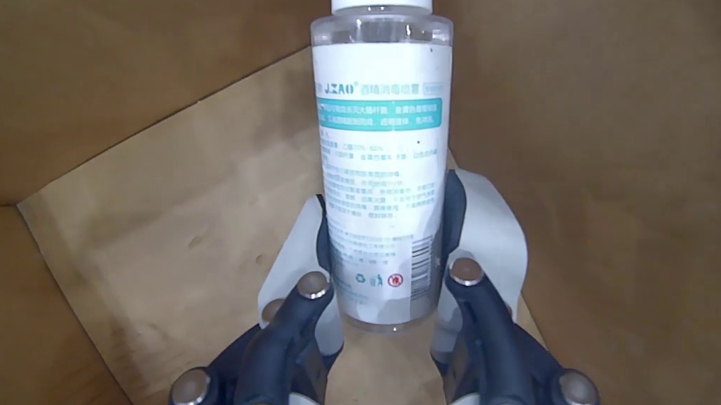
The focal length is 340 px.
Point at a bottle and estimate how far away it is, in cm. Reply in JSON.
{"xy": [383, 49], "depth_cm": 8.7}
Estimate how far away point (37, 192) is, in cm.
16.4
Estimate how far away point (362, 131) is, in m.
0.095
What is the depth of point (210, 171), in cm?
17.3
